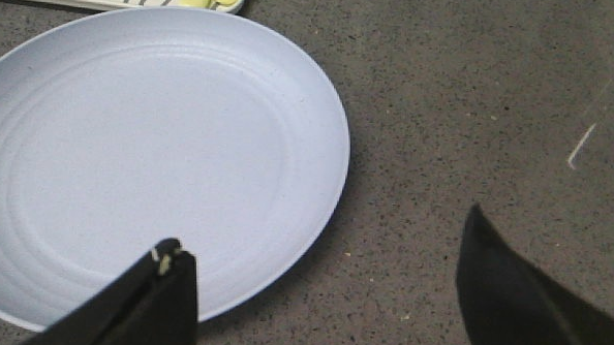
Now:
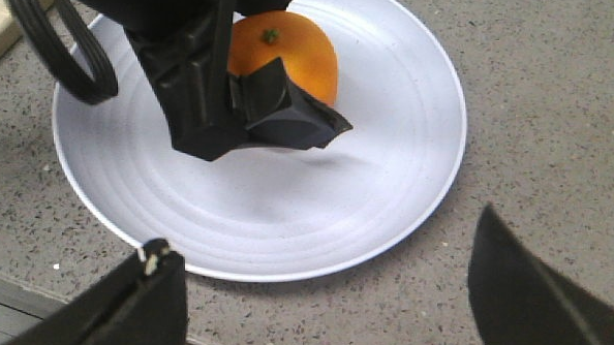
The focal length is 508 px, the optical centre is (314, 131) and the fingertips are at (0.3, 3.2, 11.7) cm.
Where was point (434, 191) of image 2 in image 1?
[327, 206]
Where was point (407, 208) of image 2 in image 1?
[306, 226]
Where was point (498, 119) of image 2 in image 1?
[386, 123]
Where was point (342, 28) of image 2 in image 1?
[225, 62]
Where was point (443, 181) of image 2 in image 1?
[333, 194]
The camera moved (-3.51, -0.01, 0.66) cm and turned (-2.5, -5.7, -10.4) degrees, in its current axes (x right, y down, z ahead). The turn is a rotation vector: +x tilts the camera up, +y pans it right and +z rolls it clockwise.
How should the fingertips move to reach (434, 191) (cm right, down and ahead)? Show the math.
Same point in image 1: (327, 206)
Lens distortion: small
Without the rotation = (327, 206) rotated by (2.5, 5.7, 10.4) degrees = (366, 190)
Shift in x = 366 - 434 = -68 px
Pixels from centre = 366 - 314 = 52 px
Depth = (focal length × move right - pixels from centre × move ahead) / shift = (508 × (-3.51) - 52 × 0.66) / (-68) = (-1783.08 - 34.32) / (-68) = -1817.4 / (-68) = 26.7 cm
Right of the camera = (x - centre x) × depth / focal length = (434 - 314) × 26.7 / 508 = 6.3 cm
Down from the camera = (y - centre y) × depth / focal length = (191 - 131) × 26.7 / 508 = 3.2 cm
From the fingertips = (right, down, depth) - fingertips = (6.3, 3.2, 26.7) - (0.3, 3.2, 11.7) = (6.0, 0.0, 15.0) cm
Between the fingers? no
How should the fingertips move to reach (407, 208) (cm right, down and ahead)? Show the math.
Same point in image 1: (306, 226)
Lens distortion: small
Without the rotation = (306, 226) rotated by (2.5, 5.7, 10.4) degrees = (341, 205)
Shift in x = 341 - 407 = -66 px
Pixels from centre = 341 - 314 = 27 px
Depth = (focal length × move right - pixels from centre × move ahead) / shift = (508 × (-3.51) - 27 × 0.66) / (-66) = (-1783.08 - 17.82) / (-66) = -1800.9 / (-66) = 27.3 cm
Right of the camera = (x - centre x) × depth / focal length = (407 - 314) × 27.3 / 508 = 5.0 cm
Down from the camera = (y - centre y) × depth / focal length = (208 - 131) × 27.3 / 508 = 4.1 cm
From the fingertips = (right, down, depth) - fingertips = (5.0, 4.1, 27.3) - (0.3, 3.2, 11.7) = (4.7, 0.9, 15.6) cm
Between the fingers? no
